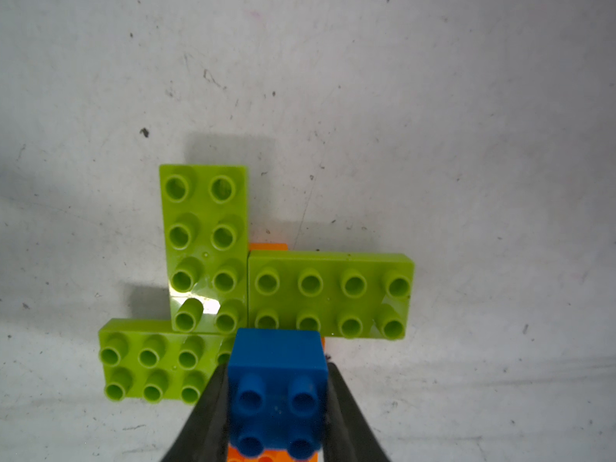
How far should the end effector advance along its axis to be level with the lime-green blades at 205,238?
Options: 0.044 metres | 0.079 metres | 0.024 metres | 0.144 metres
0.024 metres
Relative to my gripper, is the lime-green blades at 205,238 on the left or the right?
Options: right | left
left
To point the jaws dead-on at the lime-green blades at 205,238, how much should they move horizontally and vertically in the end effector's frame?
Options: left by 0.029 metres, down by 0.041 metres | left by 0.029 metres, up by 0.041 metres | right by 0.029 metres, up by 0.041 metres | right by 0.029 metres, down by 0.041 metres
left by 0.029 metres, up by 0.041 metres
